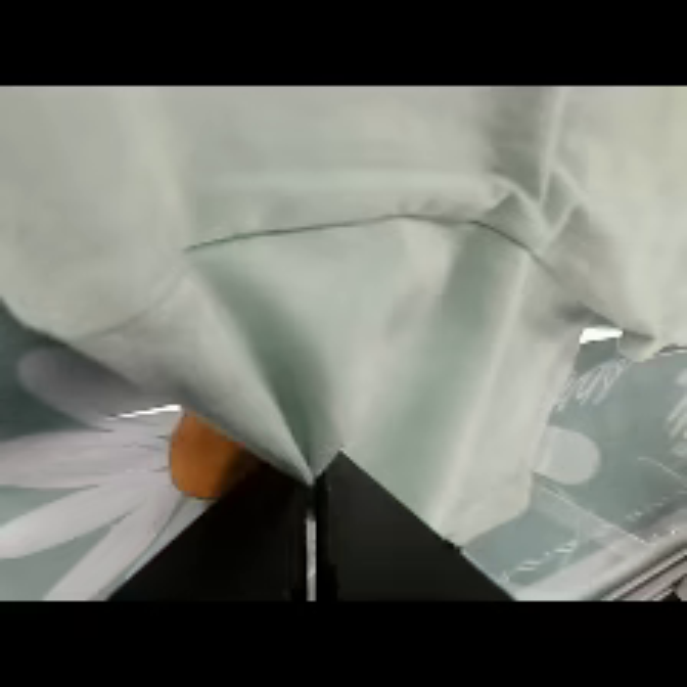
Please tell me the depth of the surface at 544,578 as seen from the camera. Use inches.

15.0 inches

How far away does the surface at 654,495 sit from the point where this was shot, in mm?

426 millimetres

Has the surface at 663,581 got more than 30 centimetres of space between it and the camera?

yes

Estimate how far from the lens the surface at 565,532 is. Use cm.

36.5 centimetres

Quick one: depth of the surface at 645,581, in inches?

19.8 inches

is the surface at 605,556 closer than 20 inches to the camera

yes

